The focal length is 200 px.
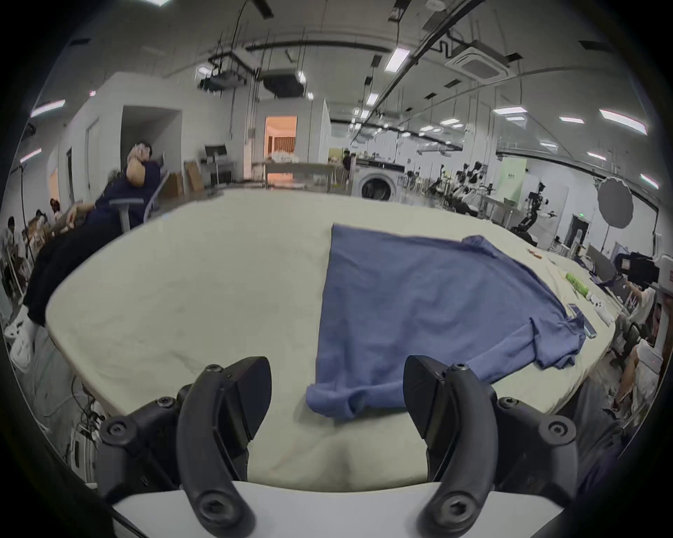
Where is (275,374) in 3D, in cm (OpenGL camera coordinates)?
(-6.2, -10.6, -17.5)

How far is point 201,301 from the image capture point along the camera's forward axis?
242 mm

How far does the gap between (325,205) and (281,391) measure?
0.756m

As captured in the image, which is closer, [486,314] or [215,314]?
[215,314]

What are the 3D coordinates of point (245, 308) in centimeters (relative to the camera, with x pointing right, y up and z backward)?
(-12.4, -5.3, -24.7)

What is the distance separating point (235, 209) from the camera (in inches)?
25.95

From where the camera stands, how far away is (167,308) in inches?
8.41

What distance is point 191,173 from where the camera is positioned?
3.925m

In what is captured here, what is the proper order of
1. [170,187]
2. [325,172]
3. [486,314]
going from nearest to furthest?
[486,314] < [325,172] < [170,187]

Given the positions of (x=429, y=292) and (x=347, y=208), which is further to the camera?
(x=347, y=208)

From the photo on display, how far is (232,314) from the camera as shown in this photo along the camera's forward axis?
0.772 feet

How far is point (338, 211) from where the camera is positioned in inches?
29.09

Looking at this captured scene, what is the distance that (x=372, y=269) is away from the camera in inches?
14.83

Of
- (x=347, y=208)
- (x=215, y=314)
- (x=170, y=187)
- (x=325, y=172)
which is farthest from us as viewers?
(x=170, y=187)

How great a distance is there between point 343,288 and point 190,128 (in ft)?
20.375

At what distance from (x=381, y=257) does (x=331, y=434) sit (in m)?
0.353

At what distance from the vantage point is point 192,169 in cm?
393.4

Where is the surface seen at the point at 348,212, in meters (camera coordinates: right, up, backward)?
(0.045, 0.215, -0.735)

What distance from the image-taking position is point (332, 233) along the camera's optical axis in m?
0.499

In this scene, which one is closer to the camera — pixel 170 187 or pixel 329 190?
pixel 329 190

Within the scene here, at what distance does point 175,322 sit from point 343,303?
0.236 m

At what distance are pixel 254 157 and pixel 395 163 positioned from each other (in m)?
6.006

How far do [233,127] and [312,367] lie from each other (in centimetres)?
736.6
